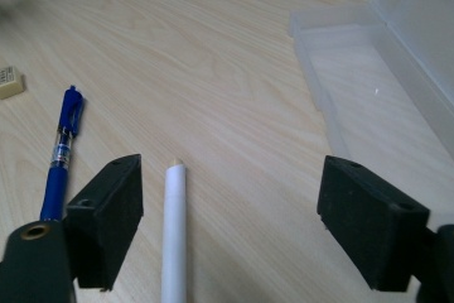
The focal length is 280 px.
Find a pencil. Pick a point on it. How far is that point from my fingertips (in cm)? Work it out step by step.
Where the fingertips would meet: pixel (225, 167), depth ≈ 11.2 cm
Pencil: pixel (174, 232), depth ≈ 14.9 cm
Ahead = object depth - fingertip depth = 14.9 - 11.2 = 3.7 cm
Right of the fingertips ≈ -2.5 cm
Down from the fingertips ≈ 3.8 cm
Distance = sqrt(ahead^2 + right^2 + down^2) = sqrt(3.7^2 + (-2.5)^2 + 3.8^2) = 5.9 cm
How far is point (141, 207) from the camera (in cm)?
9.8
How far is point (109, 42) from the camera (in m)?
0.302
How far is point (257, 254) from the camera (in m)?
0.146
